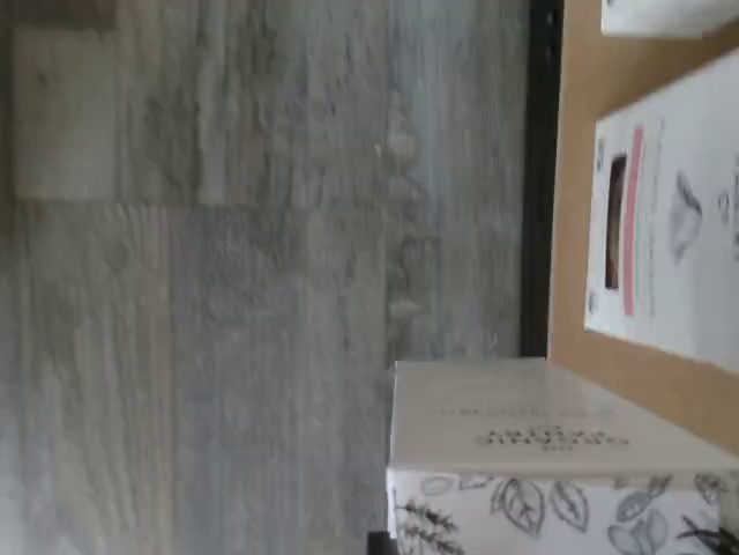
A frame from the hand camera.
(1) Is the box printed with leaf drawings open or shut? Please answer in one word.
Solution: Shut
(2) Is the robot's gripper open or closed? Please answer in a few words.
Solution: Cannot be determined clearly.
(3) Tell me the distance from the camera to the grey floor at [231, 289]. Round it.
Solution: About 46 cm
(4) Of the spot at [20, 291] and the spot at [650, 279], which sits deeper in the scene?
Solution: The spot at [20, 291]
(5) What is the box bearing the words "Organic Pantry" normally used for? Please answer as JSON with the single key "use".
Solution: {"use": "packaging and storing a food product"}
(6) Next, the distance between the spot at [20, 291] and the grey floor at [231, 289]. Round it.
Solution: About 13 cm
